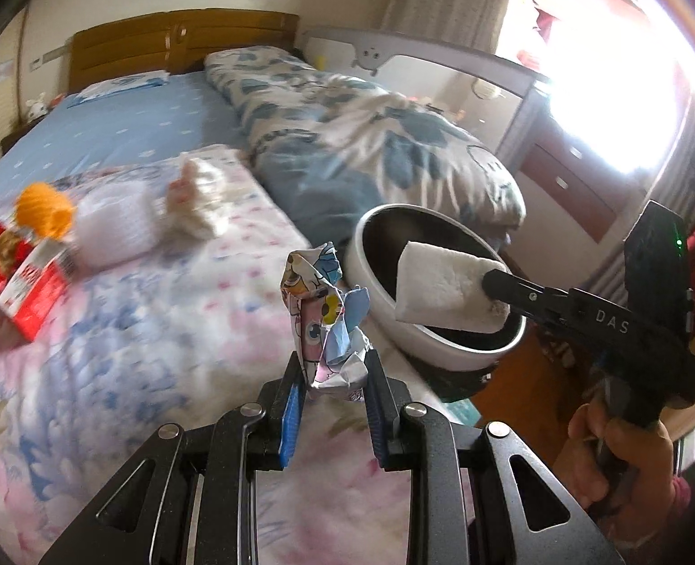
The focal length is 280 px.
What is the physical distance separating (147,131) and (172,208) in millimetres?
665

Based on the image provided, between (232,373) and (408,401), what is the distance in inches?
4.57

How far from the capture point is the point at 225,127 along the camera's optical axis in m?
0.66

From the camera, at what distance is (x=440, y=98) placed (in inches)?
33.55

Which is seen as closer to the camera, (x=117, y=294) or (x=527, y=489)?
(x=527, y=489)

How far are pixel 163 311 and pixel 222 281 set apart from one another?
0.05 meters

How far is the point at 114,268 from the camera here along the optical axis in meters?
0.18

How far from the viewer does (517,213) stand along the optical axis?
21.00 inches

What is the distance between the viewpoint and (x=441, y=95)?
33.34 inches

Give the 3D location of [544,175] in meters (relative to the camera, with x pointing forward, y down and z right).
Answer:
(1.162, -0.586, 1.086)

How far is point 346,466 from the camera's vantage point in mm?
135

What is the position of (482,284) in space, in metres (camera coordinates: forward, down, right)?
(0.165, 0.001, 0.088)

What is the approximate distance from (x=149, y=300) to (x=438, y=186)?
0.41m

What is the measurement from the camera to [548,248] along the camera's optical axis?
4.122 ft

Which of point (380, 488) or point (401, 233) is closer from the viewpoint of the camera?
point (380, 488)

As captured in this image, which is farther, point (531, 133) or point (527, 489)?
point (531, 133)

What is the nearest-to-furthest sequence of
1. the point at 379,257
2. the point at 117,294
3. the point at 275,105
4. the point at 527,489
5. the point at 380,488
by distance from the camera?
the point at 527,489 → the point at 380,488 → the point at 117,294 → the point at 379,257 → the point at 275,105

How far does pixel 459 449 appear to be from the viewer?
6.4cm

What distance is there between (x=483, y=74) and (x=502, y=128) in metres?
0.22

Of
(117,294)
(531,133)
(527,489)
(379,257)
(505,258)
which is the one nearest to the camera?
(527,489)

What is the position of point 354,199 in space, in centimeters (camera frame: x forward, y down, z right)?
(33.9, -10.4, 1.0)

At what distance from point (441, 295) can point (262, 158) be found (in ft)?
1.06

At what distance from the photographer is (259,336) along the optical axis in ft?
0.59
